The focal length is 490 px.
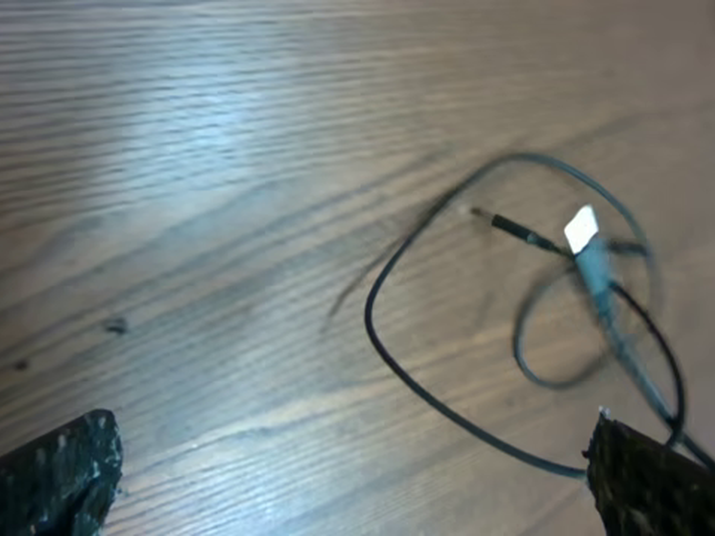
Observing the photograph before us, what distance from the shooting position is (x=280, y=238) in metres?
0.249

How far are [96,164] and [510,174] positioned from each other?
231 millimetres

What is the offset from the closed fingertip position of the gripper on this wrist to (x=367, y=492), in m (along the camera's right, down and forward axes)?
(0.006, 0.107, 0.208)

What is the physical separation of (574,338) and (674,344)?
13.0 centimetres

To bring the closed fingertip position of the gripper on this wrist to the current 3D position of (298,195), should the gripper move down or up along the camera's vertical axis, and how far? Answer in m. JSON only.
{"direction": "up", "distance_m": 0.071}

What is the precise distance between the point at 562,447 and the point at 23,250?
0.379 meters

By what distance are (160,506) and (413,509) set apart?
0.162 metres

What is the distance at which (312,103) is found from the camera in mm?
244

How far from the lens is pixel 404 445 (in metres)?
0.309

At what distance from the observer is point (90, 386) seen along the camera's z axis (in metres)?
0.223

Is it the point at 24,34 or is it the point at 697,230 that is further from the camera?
the point at 697,230

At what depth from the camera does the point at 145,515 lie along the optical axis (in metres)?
0.245

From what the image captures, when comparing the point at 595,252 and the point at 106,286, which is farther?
the point at 595,252

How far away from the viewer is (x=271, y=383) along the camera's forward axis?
10.29 inches

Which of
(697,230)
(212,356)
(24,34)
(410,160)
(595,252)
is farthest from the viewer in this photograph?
(697,230)

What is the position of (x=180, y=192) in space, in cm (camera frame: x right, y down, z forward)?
(-8.2, -3.5, 22.5)

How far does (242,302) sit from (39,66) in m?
0.132

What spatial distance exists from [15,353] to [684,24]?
0.466m

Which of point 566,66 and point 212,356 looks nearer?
point 212,356

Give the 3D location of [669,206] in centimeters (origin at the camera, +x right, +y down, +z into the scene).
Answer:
(24.9, -4.9, 38.0)

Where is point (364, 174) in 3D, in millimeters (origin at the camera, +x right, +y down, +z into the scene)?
(4, -50, 263)

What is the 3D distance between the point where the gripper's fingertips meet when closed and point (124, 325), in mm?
169

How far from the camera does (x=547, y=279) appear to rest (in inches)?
13.25

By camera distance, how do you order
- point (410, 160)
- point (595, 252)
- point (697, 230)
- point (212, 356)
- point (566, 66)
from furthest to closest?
point (697, 230), point (595, 252), point (566, 66), point (410, 160), point (212, 356)

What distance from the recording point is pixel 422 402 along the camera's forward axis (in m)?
0.308

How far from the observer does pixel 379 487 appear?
0.306 m

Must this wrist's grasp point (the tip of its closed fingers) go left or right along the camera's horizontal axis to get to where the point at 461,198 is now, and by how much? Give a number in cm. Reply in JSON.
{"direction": "right", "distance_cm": 6.3}
